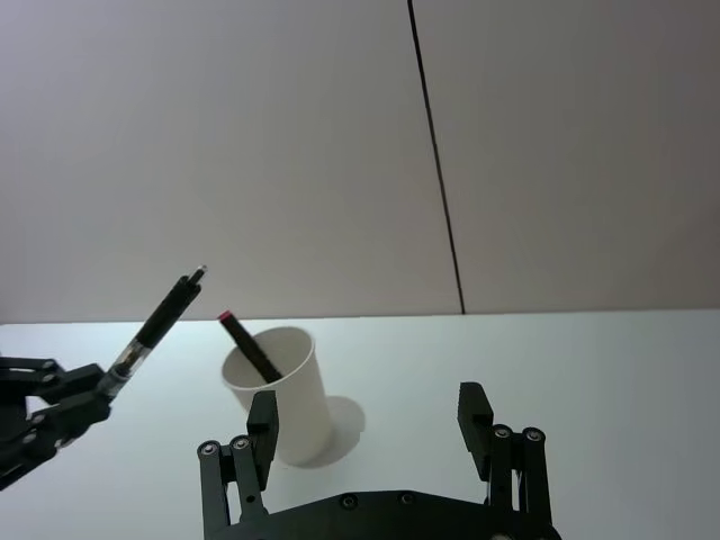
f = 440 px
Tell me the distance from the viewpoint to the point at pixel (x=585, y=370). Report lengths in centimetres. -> Approximately 44.6cm.
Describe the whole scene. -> A white cup holding a dark pen or marker stands on a plain white surface in front of a pale wall with a thin dark line running down it. On the left, a black gripper holds a pen that is partly clear and partly black. The open black jaws of another gripper reach in from the bottom of the view.
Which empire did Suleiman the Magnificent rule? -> Suleiman the Magnificent ruled the Ottoman Empire.
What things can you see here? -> I can see a white cup with a dark, red-ended pen or marker in it, another pen held by a black gripper on the left, and the black jaws of a second gripper in front, with a white surface and a pale wall behind.
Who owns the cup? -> I can't tell who owns the cup from the photo.
